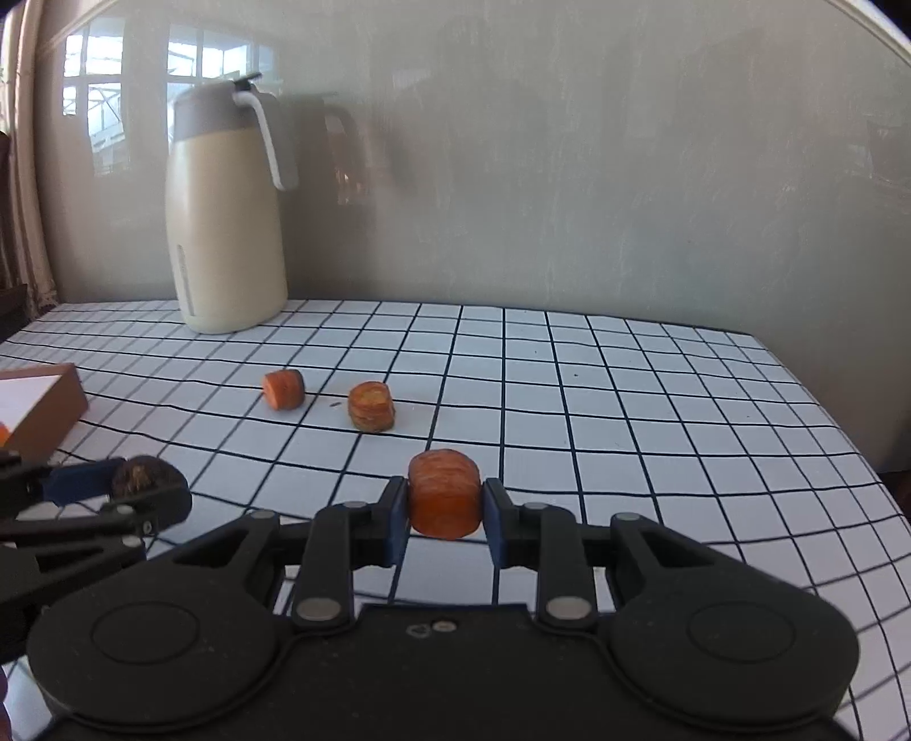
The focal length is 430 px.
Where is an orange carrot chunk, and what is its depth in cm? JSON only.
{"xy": [444, 500], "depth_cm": 13.3}
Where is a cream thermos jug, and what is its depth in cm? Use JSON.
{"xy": [228, 211], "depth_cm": 35.9}
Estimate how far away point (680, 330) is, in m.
0.447
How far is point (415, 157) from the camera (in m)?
0.433
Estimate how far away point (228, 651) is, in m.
0.043
